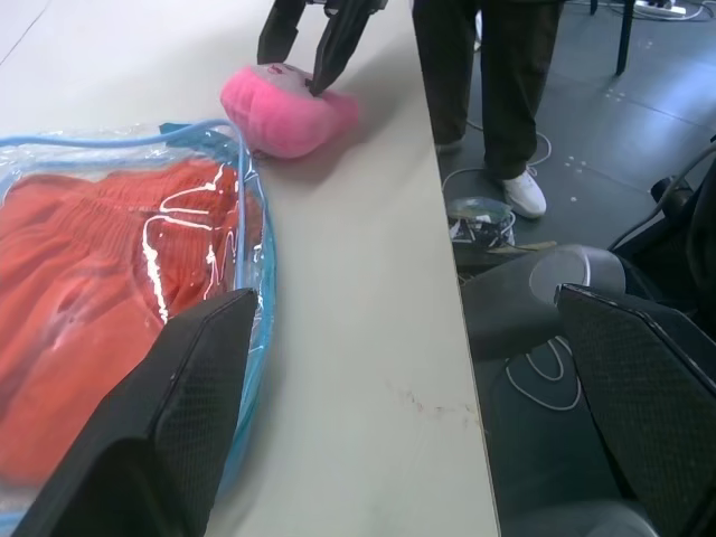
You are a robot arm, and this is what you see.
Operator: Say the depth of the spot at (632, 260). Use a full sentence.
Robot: From the viewpoint of this photo, the spot at (632, 260) is 466 mm away.
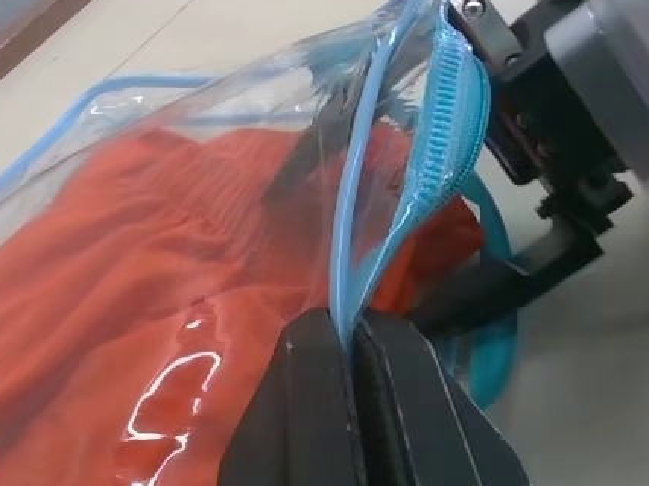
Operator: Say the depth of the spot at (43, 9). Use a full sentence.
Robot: From the viewpoint of this photo, the spot at (43, 9) is 429 mm away.
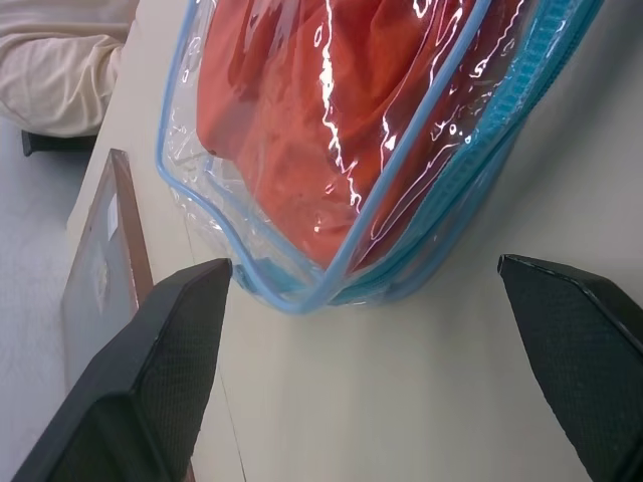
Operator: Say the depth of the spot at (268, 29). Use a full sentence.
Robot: From the viewpoint of this photo, the spot at (268, 29) is 124 mm away.
